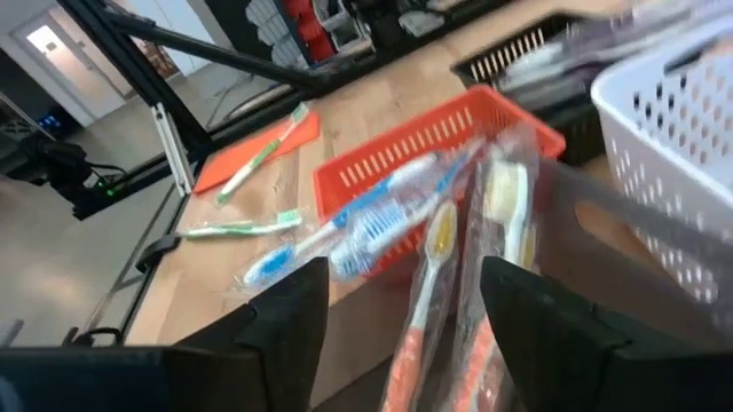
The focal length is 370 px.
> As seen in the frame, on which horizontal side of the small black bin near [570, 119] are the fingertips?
Left
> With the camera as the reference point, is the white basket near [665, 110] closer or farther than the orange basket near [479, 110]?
Closer
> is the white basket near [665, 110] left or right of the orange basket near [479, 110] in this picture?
Right
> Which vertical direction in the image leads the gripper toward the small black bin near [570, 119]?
Up
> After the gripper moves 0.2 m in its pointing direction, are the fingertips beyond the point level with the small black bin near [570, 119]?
Yes
